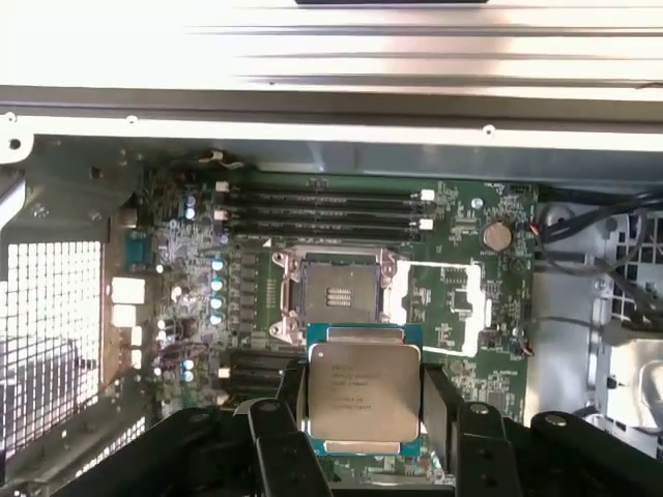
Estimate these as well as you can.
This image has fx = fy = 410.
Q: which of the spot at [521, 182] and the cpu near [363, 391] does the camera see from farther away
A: spot at [521, 182]
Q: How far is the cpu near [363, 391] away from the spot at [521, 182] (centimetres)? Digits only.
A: 22.0
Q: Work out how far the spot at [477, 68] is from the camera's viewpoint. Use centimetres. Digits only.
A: 32.3
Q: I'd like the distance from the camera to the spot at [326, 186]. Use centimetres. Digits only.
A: 30.8
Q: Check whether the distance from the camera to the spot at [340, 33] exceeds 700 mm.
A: No.
